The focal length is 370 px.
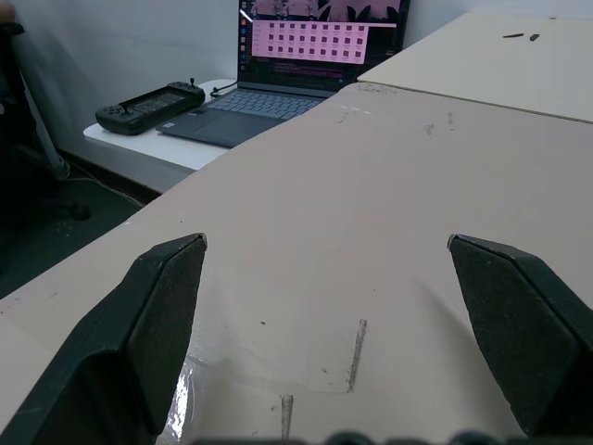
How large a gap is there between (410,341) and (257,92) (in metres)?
0.763

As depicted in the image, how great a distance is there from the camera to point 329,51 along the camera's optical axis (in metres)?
0.758

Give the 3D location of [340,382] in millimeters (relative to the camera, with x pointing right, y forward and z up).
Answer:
(13, 109, -48)

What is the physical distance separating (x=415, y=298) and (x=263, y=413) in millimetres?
67

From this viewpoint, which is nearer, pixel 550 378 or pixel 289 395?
pixel 550 378

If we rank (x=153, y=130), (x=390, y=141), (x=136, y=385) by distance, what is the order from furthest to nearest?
1. (x=153, y=130)
2. (x=390, y=141)
3. (x=136, y=385)

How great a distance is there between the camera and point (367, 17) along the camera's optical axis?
70.2 cm

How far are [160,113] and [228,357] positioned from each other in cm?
67.1

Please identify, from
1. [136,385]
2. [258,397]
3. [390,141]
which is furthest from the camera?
[390,141]

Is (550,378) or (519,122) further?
(519,122)

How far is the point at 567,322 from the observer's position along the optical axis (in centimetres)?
6.2

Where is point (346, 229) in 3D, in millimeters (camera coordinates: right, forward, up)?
(23, 166, -3)

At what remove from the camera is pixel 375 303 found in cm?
13.2

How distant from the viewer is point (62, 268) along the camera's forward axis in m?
0.149

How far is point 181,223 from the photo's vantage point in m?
0.183

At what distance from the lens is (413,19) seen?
692 millimetres

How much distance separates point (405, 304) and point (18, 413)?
0.367 feet

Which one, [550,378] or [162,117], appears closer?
[550,378]

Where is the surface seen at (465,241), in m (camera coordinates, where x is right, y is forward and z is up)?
(0.045, 0.098, -0.005)

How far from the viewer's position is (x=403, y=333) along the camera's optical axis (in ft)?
0.399

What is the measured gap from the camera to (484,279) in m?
0.087

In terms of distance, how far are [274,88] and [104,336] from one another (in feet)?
2.748
